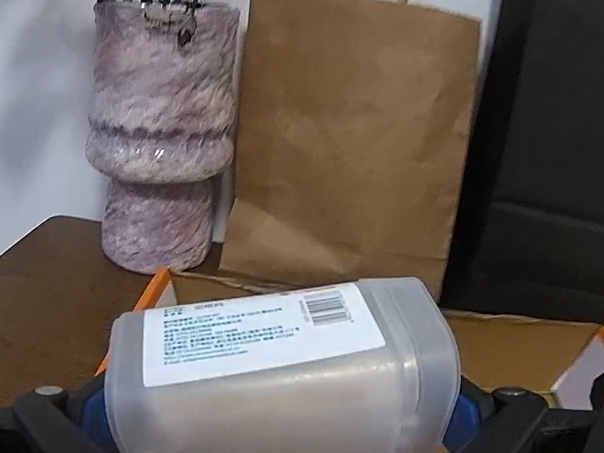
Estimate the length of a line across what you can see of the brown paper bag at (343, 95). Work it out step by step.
Real size: about 20.3 cm
Edge pixels: (241, 84), (470, 109)
Size in pixels = sqrt((470 - 241)^2 + (109 - 84)^2) = 230 px
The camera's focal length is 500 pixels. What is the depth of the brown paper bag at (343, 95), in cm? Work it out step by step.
Depth = focal length * real size / size in pixels = 500 * 20.3 / 230 = 44.1 cm
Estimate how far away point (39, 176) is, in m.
0.559
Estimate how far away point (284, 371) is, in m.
0.100
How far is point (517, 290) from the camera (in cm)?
39.9
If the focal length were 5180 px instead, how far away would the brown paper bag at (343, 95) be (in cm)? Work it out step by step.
Depth = focal length * real size / size in pixels = 5180 * 20.3 / 230 = 457.2 cm
